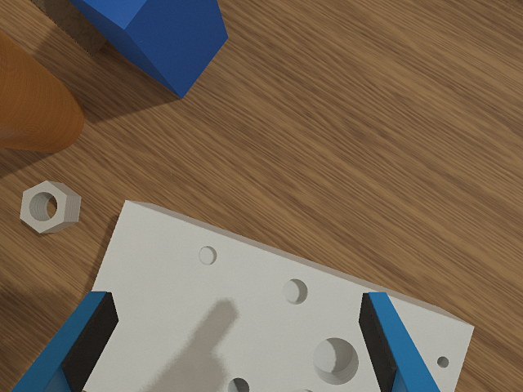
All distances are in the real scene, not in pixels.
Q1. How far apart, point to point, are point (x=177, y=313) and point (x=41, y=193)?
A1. 5.3 inches

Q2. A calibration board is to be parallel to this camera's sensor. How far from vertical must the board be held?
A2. 84°

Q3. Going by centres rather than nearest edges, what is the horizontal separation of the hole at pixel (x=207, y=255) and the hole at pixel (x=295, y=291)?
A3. 2.2 inches

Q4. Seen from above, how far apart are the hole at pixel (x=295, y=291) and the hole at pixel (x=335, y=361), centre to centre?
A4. 1.7 inches

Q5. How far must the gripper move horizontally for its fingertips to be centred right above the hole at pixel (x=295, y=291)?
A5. 1.0 inches

